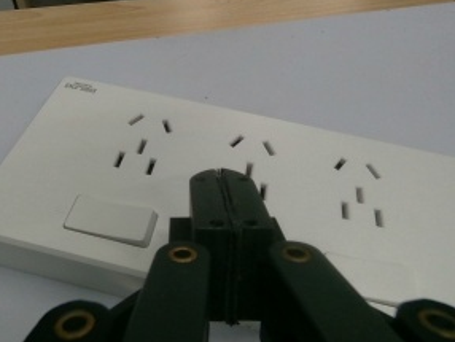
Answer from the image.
Q: How wide is the white switch at pixel column 120, row 223, so I know how far to open the claw?
A: Roughly 0.5 inches
Q: Need to know how long the white switch at pixel column 120, row 223 is before moving on.
A: Roughly 1.1 inches
Q: Estimate the distance between the camera and the white switch at pixel column 120, row 223.
A: Roughly 4.6 inches
Q: What's the as-the-crow-flies distance from the power strip at pixel column 400, row 207 to the white switch at pixel column 120, row 223?
A: Roughly 4.2 inches
